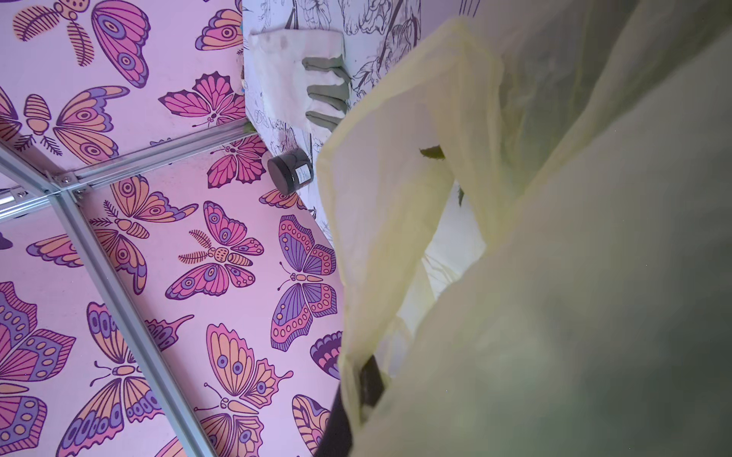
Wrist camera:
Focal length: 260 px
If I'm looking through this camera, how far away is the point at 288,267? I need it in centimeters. 63.1 centimeters
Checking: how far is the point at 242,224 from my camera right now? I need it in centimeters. 62.5 centimeters
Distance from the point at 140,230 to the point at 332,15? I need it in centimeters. 55.2 centimeters
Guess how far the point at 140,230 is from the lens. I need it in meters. 0.542 meters
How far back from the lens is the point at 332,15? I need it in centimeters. 29.0 centimeters
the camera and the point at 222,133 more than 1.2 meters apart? no
